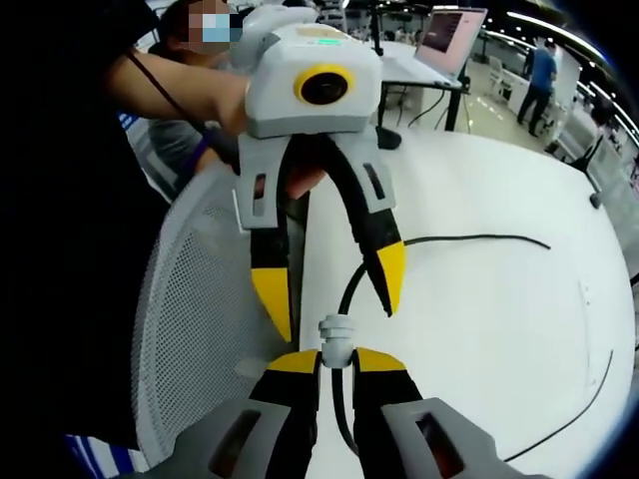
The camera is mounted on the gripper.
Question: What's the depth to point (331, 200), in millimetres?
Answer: Roughly 354 mm

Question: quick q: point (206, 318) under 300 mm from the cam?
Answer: Yes

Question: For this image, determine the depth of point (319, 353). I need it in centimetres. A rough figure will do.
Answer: Roughly 10 cm

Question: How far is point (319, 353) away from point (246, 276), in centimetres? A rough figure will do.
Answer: Roughly 18 cm

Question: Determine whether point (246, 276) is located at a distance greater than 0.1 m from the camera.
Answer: Yes

